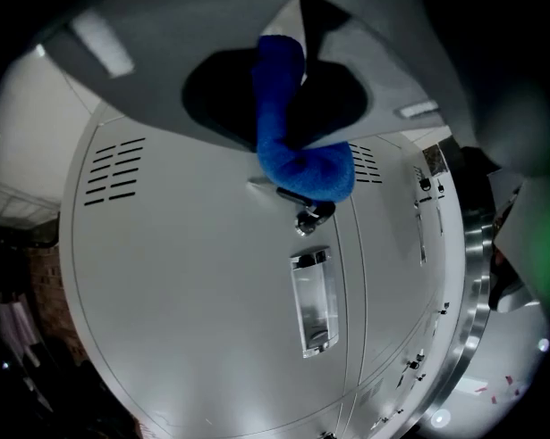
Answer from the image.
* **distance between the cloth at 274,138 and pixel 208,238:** 8.7 centimeters.
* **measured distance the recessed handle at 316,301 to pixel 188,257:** 11.1 centimeters.
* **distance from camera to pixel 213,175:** 10.0 centimeters.
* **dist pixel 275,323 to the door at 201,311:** 5.9 centimeters.
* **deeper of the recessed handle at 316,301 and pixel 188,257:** The recessed handle at 316,301.
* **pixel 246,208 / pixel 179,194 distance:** 5.5 centimeters.
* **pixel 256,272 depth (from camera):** 9.7 centimeters.
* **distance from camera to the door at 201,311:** 8.0 centimeters.
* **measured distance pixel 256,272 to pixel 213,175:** 8.4 centimeters.
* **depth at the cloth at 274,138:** 9.0 centimeters.
